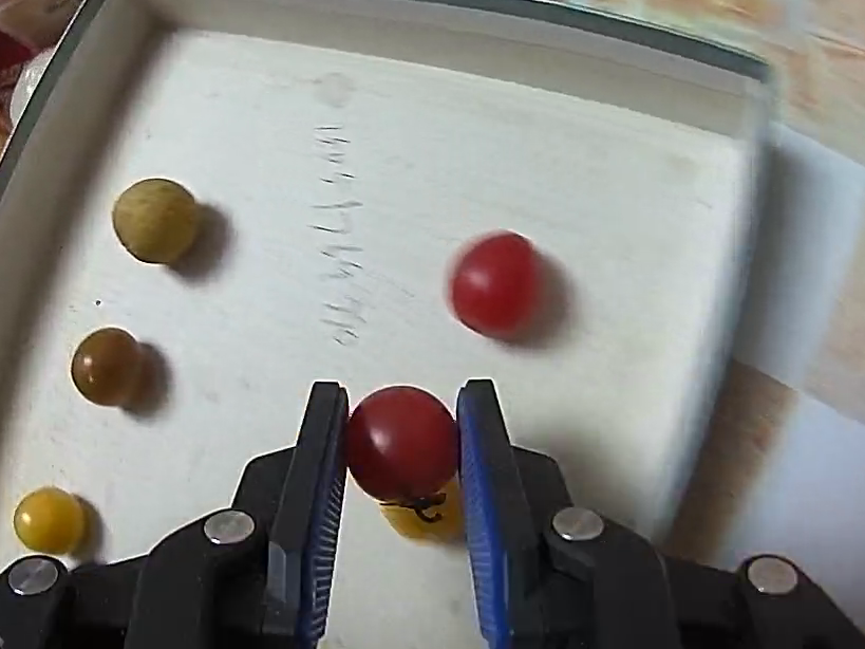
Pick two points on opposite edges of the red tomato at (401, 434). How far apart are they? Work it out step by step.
Actual size ≈ 2.1 cm
Edges: (401, 386), (401, 500)
Size in pixels = 500 − 386 = 114 px
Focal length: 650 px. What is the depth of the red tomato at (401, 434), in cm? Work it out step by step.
Distance = focal length × actual size / size in pixels = 650 × 2.1 / 114 = 12.0 cm
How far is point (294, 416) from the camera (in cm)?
16.4
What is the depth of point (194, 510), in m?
0.164
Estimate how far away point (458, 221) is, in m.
0.167
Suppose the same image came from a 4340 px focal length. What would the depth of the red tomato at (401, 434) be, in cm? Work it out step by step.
Distance = focal length × actual size / size in pixels = 4340 × 2.1 / 114 = 79.9 cm
